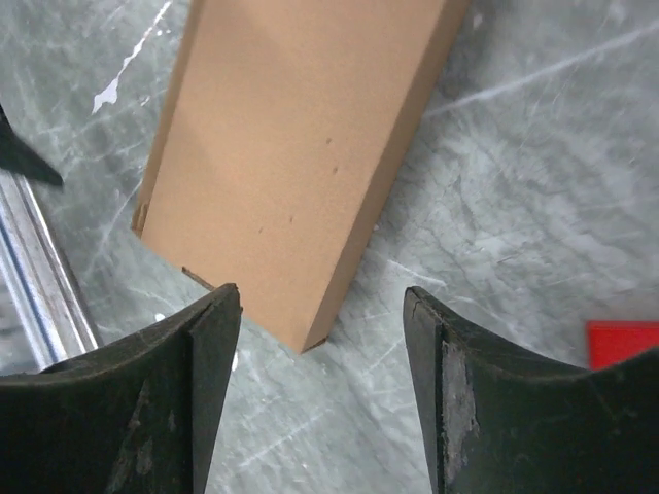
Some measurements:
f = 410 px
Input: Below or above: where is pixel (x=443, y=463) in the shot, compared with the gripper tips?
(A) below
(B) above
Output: (A)
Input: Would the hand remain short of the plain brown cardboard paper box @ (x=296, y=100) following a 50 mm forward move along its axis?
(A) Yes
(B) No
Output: (A)
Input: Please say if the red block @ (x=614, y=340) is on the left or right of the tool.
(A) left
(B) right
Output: (B)
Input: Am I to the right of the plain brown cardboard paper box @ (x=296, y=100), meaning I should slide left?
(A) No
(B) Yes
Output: (B)
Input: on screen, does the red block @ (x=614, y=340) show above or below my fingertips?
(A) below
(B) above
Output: (A)
